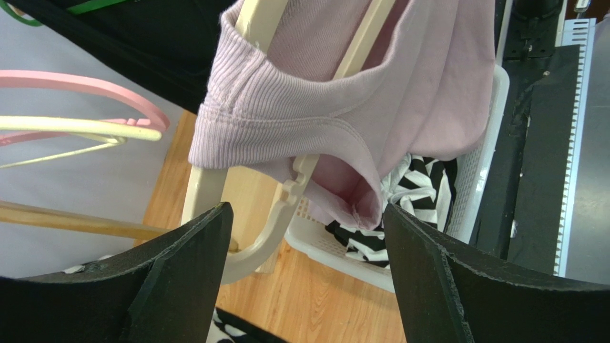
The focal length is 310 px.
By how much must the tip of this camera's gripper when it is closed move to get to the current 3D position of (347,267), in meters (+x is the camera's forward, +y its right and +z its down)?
(0.294, 0.055, 0.114)

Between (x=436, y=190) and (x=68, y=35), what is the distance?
2.067 ft

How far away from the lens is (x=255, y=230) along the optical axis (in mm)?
647

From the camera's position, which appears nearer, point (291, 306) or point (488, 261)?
point (488, 261)

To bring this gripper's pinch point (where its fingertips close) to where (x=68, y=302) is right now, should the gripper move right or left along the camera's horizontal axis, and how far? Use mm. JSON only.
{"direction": "left", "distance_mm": 38}

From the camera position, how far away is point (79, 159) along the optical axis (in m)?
0.662

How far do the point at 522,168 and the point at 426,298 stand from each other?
1.579 feet

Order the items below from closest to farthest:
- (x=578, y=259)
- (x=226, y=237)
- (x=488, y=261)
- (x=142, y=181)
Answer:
1. (x=488, y=261)
2. (x=226, y=237)
3. (x=578, y=259)
4. (x=142, y=181)

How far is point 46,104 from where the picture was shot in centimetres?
59.7

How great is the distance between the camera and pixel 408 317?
0.112 metres

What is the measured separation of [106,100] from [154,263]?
2.508ft

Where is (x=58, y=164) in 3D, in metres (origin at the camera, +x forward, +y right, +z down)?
(0.631, -0.517, -0.021)

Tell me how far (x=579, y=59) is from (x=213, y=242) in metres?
0.626

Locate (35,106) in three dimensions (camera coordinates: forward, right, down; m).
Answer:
(0.583, -0.521, -0.130)

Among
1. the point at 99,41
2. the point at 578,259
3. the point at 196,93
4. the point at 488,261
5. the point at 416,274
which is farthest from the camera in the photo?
the point at 196,93

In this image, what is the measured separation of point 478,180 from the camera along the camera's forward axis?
1.317ft

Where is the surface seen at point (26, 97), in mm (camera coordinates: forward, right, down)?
(570, -526, -143)

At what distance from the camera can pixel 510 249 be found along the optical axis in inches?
17.70

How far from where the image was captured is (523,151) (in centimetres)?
48.0

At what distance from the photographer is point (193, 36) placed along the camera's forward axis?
1.549 ft

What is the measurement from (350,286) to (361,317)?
52 millimetres

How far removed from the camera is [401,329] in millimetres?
485

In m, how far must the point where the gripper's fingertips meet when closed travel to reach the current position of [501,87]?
0.408

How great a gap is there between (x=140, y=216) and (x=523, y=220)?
83.9 cm

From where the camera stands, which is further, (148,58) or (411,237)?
(148,58)

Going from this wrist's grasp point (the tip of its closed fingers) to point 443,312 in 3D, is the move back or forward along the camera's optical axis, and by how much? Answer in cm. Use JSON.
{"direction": "back", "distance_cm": 6.6}

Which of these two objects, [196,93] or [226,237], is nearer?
[226,237]
